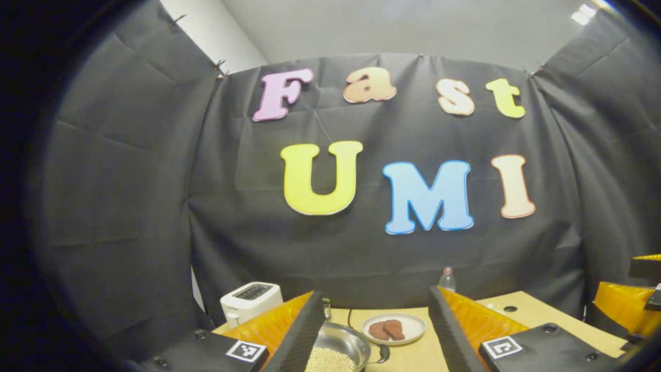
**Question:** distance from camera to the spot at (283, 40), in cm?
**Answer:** Roughly 199.0 centimeters

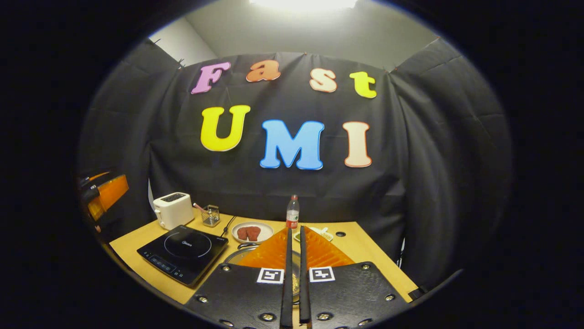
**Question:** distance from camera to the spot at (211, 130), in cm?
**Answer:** Roughly 78.5 centimeters

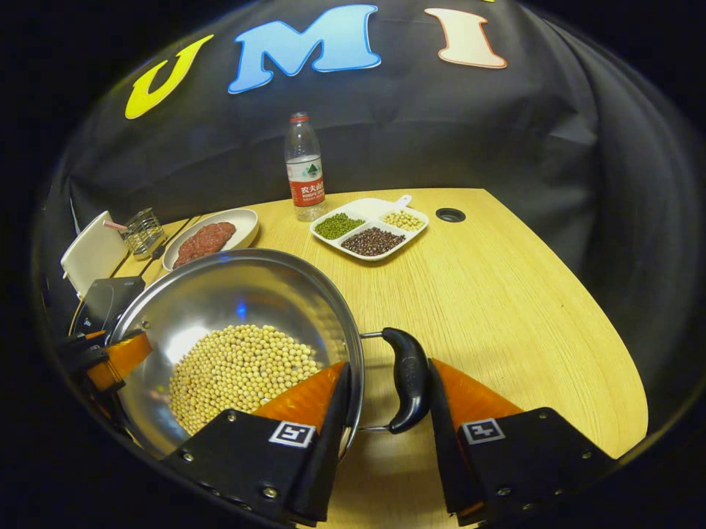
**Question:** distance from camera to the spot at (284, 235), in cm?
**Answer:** Roughly 40.0 centimeters

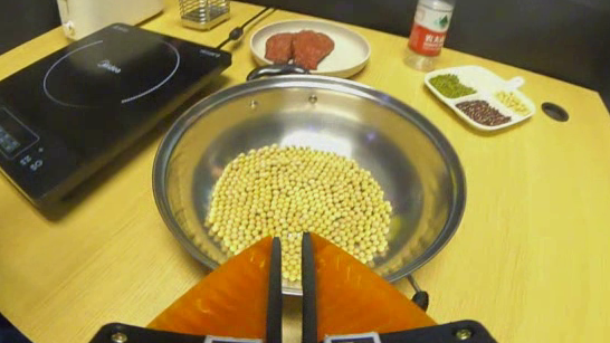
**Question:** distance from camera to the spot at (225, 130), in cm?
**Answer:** Roughly 36.3 centimeters

